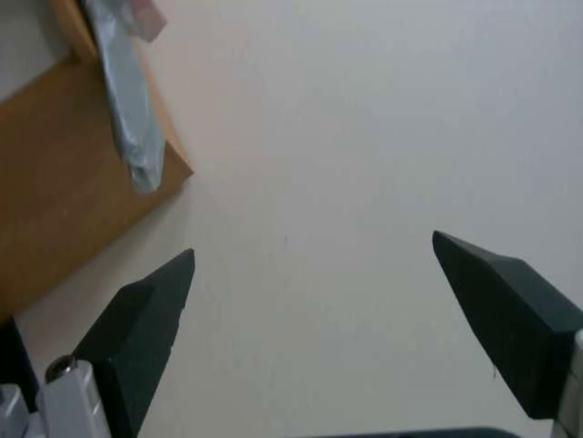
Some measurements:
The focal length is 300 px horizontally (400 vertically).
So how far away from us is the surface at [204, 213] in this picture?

57.2 cm

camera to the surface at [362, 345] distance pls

55.8 cm

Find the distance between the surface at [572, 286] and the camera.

56.1 cm

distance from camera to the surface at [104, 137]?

33.5 cm

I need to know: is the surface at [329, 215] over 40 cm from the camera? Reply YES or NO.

YES

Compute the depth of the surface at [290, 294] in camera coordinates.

56.3 cm

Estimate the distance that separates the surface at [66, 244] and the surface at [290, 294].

37.6 cm

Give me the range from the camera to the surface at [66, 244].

46.5 cm

